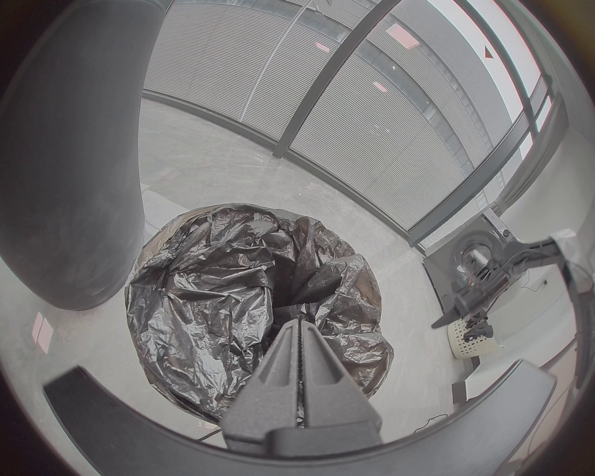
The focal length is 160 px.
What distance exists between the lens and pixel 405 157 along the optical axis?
99.3 centimetres

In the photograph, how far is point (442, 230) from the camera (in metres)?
1.315

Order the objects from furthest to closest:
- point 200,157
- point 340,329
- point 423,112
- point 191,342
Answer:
1. point 423,112
2. point 200,157
3. point 340,329
4. point 191,342

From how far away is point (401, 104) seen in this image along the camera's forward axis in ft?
2.431

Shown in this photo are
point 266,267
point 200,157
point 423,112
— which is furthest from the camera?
point 423,112

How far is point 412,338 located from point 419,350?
0.079 m

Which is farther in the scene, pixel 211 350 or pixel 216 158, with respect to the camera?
pixel 216 158

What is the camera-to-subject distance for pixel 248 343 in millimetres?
101

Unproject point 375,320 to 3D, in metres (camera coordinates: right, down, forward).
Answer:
(0.082, 0.087, 0.149)

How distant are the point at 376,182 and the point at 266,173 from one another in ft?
2.932

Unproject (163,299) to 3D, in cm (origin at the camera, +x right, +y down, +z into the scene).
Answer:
(-9.5, 4.3, 8.9)

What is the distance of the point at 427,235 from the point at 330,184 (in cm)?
109.7

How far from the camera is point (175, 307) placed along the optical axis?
0.092 metres

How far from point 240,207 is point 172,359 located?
15.2 cm

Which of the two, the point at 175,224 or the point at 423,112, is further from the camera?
the point at 423,112

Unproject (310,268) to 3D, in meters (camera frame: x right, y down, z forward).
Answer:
(0.014, 0.034, 0.181)

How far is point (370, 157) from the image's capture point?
1044 mm

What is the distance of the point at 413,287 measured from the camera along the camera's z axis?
35.19 inches

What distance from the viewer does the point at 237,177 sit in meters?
0.646

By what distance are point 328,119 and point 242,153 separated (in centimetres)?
61.3

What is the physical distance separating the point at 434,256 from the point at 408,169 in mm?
852

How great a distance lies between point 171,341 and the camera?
0.073m

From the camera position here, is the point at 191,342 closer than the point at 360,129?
Yes
